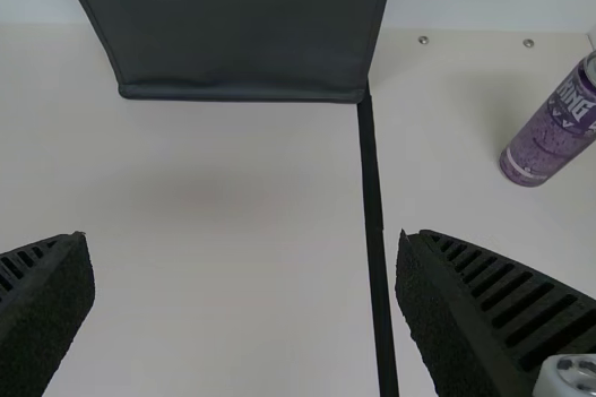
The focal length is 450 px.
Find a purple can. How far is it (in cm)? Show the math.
Position in the image: (564, 124)
Edge pixels: (552, 94), (593, 141)
Span in pixels = √((593 - 552)² + (141 - 94)²) = 62 px
Physical span ≈ 5.7 cm
Distance from the camera = focal length × physical span / span in pixels = 450 × 5.7 / 62 = 41.4 cm
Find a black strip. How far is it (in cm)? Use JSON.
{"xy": [376, 240], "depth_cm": 46.4}
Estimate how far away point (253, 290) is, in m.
0.440
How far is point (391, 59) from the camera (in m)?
0.570
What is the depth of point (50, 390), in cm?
39.8
